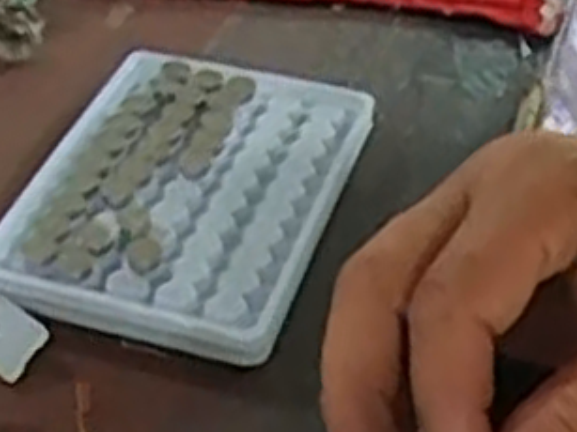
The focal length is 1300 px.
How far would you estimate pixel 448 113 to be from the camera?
1.601 ft

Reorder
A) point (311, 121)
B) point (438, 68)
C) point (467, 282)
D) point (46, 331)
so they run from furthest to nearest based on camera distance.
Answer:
1. point (438, 68)
2. point (311, 121)
3. point (46, 331)
4. point (467, 282)

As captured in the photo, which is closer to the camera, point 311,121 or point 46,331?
point 46,331

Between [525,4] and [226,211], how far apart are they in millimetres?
188

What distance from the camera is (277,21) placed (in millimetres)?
537

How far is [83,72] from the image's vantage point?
0.52 m

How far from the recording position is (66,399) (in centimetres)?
37.4

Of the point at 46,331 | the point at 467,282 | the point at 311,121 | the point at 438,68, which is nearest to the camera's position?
the point at 467,282

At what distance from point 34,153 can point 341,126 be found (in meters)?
0.11

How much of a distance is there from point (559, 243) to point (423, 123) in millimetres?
193

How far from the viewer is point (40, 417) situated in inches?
14.54

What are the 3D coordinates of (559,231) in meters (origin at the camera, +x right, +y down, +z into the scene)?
(0.060, 0.003, 0.293)

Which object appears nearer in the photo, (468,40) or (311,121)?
(311,121)

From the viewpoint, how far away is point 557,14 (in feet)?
1.77

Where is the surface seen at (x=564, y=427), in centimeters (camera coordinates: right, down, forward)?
(5.9, 4.5, 28.5)

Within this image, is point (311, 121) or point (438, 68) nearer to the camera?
point (311, 121)

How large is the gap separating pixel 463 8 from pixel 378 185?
126 mm

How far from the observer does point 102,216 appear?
0.41 m

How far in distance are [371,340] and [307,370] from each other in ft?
0.31

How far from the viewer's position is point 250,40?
0.53 metres

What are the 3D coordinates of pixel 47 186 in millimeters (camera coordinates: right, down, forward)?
(-78, -9, 417)

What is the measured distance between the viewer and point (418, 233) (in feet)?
1.01

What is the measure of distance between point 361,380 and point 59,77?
10.41 inches
